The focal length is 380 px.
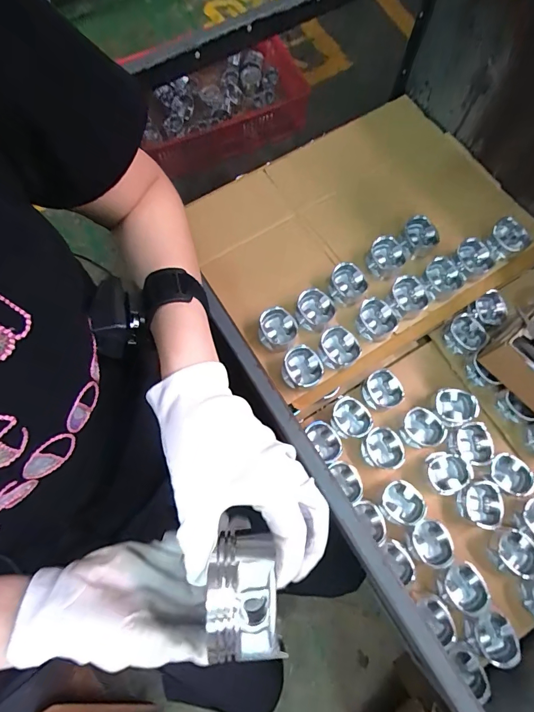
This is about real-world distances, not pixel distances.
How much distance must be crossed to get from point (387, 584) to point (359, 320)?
472mm

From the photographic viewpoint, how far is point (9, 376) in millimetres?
196

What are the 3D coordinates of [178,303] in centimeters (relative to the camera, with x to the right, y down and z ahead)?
(-6.7, -3.9, 28.9)

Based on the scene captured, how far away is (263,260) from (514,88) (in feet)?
1.93

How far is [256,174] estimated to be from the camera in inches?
34.96

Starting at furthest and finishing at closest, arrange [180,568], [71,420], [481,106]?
[481,106] > [180,568] > [71,420]

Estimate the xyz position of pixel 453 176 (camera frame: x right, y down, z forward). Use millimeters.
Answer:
(403, -387, 827)

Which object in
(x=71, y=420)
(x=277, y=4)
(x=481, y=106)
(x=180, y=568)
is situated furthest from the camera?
(x=481, y=106)

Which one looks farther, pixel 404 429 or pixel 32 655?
pixel 404 429

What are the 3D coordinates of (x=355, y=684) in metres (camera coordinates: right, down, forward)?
(0.211, 0.782, 0.913)

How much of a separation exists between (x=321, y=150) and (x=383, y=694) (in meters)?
1.26

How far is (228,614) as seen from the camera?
0.24m

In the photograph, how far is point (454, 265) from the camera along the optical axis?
2.445ft

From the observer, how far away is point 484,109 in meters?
0.83

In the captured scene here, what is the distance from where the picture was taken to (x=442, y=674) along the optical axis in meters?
0.33

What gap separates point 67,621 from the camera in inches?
10.42

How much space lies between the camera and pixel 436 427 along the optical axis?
0.74m

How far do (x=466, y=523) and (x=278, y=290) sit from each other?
1.822ft

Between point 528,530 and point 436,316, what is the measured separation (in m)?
0.41

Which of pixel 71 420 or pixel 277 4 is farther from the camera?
pixel 277 4

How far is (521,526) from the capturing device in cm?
66.8

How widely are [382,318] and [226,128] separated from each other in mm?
1015

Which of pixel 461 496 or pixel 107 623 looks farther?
pixel 461 496
